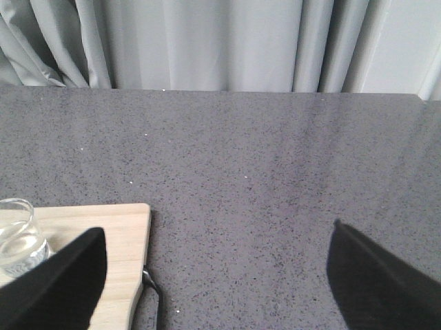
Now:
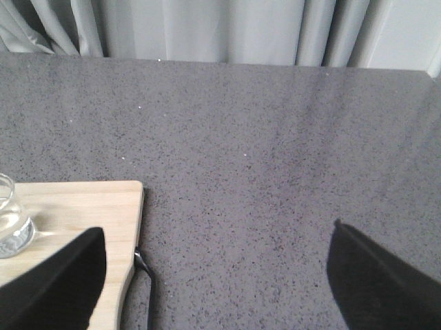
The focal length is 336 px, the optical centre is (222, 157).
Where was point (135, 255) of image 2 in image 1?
[143, 273]
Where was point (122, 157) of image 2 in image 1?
[130, 182]
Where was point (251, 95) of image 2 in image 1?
[251, 121]
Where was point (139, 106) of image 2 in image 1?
[145, 134]
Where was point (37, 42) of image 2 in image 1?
[50, 77]
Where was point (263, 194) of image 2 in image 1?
[263, 214]
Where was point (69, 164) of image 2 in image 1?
[81, 189]
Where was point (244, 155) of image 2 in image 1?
[245, 177]
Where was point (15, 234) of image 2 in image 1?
[32, 254]
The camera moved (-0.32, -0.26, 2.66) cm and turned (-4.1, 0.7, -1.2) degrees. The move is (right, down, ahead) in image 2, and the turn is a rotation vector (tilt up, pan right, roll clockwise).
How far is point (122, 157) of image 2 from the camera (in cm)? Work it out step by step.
In image 1: (130, 182)
Lens distortion: small
With the camera's turn undone = (130, 182) rotated by (4.1, -0.7, 1.2) degrees = (126, 156)
Shift in x = 126 − 122 = 4 px, too small to triangulate
Depth by eye ≈ 42.3 cm
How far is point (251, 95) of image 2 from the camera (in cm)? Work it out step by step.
In image 1: (251, 121)
Lens distortion: small
With the camera's turn undone = (251, 121) rotated by (4.1, -0.7, 1.2) degrees = (248, 97)
Shift in x = 248 − 251 = -3 px, too small to triangulate
Depth by eye ≈ 54.4 cm
